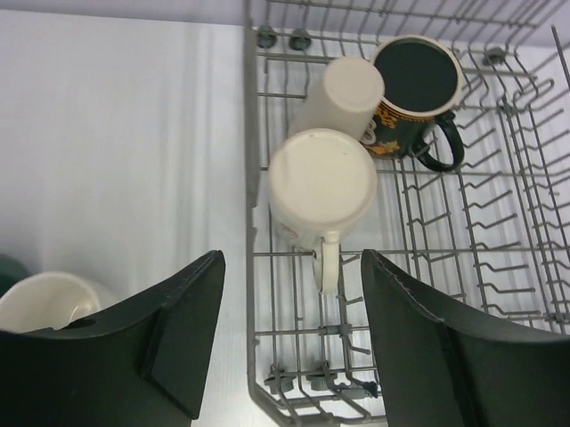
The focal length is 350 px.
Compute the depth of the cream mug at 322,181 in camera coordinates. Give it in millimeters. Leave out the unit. 321
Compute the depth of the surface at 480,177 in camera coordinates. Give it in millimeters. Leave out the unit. 503
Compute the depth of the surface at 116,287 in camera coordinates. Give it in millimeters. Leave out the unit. 396
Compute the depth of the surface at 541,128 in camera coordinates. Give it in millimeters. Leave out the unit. 541
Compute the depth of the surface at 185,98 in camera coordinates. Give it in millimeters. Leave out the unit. 476
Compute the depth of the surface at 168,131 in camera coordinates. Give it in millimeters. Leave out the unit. 459
